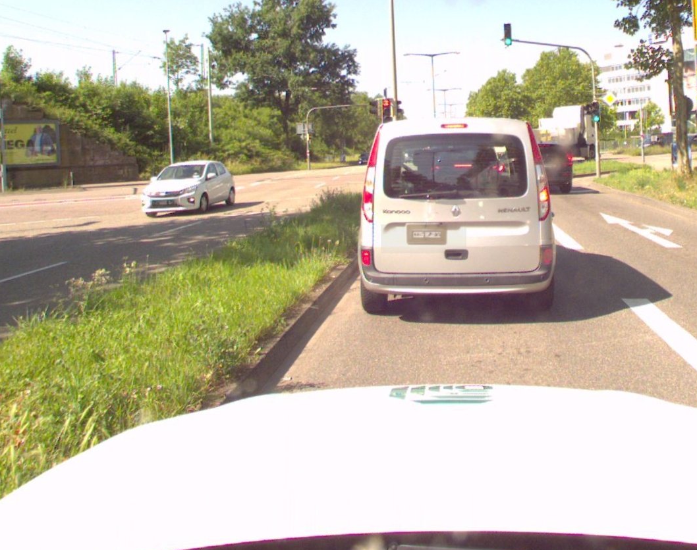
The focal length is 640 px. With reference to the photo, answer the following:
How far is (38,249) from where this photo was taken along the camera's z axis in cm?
1310

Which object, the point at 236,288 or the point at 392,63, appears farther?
the point at 392,63

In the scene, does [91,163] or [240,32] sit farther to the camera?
[240,32]

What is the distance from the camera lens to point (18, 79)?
4375 cm

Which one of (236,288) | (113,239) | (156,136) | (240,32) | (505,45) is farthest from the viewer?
(240,32)

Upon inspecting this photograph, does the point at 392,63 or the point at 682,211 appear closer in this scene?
the point at 682,211

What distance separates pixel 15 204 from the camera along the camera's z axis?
28.4 m

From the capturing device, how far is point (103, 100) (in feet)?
149

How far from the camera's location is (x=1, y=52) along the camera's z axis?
141 ft

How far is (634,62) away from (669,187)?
3920mm

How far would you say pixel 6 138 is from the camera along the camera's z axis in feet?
134

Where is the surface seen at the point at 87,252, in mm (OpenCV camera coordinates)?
(-4452, -485, 12005)

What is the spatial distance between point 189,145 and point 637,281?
148ft

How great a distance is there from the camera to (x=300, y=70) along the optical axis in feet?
239

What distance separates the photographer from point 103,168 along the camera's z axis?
4341cm

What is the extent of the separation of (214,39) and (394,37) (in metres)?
52.6

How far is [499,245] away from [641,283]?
7.27 feet

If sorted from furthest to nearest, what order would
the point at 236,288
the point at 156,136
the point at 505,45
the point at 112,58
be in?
1. the point at 112,58
2. the point at 156,136
3. the point at 505,45
4. the point at 236,288

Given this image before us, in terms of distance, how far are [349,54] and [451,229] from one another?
70968 mm

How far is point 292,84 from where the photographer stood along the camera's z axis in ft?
217

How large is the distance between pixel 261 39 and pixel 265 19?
4.11 m

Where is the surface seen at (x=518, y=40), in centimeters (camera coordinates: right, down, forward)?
(640, -863, 2237)

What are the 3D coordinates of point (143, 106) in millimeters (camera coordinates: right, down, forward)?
(-15026, -12505, 48398)
